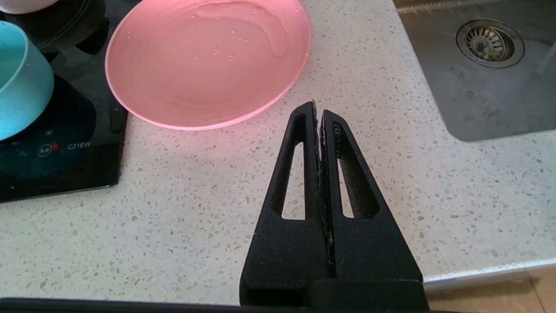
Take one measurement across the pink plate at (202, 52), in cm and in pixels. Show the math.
True span ≈ 19.8 cm
Opposite edges: (105, 70), (311, 33)
Span in the image = √((311 − 105)² + (70 − 33)²) = 209 px
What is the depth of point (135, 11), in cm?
37.6
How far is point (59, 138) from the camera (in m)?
0.32
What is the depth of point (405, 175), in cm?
27.8
